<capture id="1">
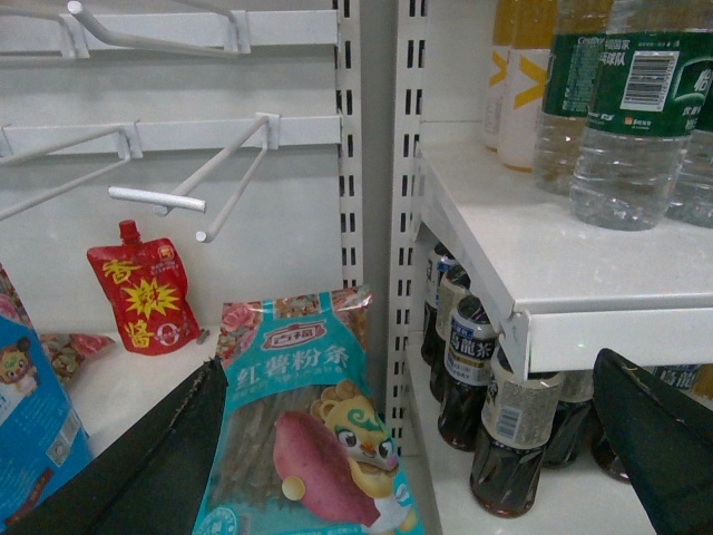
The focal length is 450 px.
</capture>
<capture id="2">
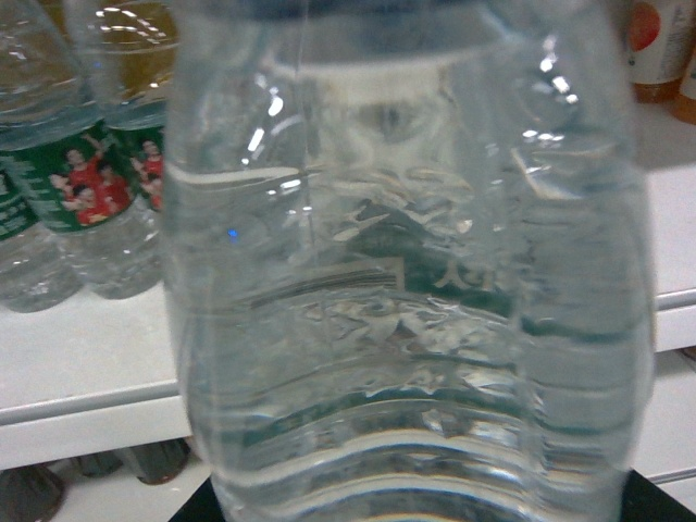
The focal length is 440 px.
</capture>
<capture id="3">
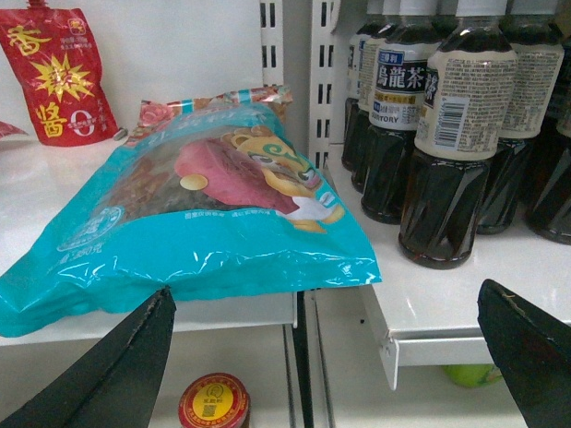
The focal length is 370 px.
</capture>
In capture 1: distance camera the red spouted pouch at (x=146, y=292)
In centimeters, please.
53.6 cm
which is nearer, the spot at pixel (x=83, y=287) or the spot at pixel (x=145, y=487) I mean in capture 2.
The spot at pixel (x=83, y=287)
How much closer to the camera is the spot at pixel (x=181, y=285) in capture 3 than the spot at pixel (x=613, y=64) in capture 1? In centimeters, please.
6.5 cm
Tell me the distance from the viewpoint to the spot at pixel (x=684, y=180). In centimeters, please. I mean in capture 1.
30.6 cm
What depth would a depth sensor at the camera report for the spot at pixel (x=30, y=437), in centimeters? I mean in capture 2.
26.1 cm
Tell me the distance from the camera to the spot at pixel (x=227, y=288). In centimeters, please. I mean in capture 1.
59.9 cm
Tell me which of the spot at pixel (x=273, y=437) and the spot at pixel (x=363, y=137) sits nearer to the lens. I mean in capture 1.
The spot at pixel (x=273, y=437)
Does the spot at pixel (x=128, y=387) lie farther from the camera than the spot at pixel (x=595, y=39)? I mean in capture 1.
Yes
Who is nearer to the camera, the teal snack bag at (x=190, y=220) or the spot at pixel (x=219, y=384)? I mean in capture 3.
The teal snack bag at (x=190, y=220)
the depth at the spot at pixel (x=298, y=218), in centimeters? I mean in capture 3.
23.1 cm
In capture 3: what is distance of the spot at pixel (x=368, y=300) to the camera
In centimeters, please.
30.3 cm
